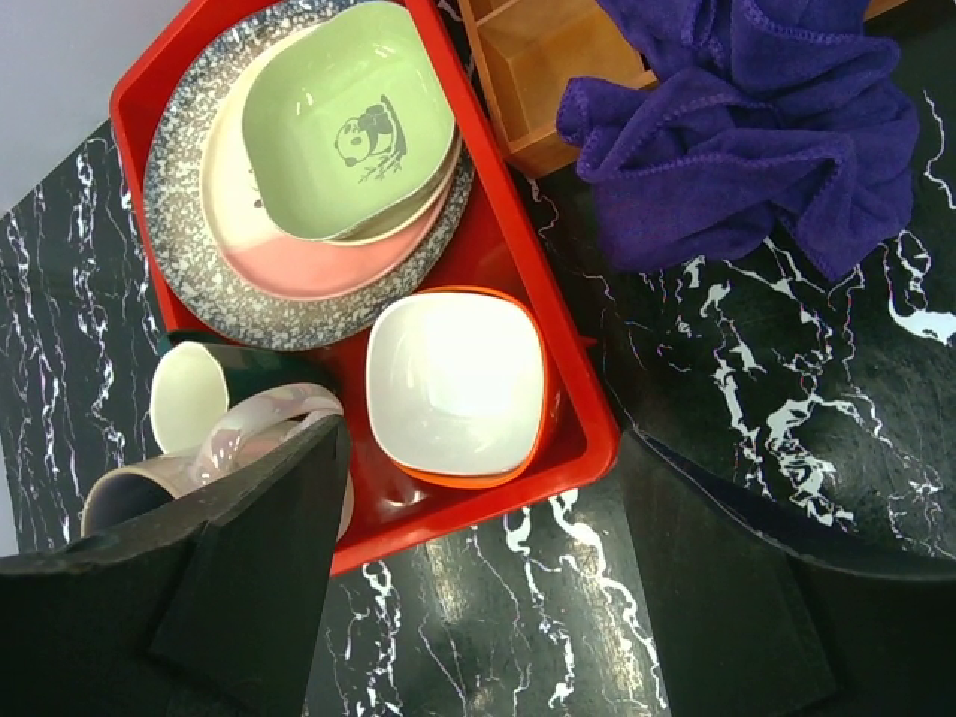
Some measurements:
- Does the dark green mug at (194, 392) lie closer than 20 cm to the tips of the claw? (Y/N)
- N
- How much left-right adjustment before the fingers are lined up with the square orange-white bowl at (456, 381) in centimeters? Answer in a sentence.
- My estimate is 1.3 cm to the left.
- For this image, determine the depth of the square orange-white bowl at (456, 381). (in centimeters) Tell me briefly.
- Around 32.7 cm.
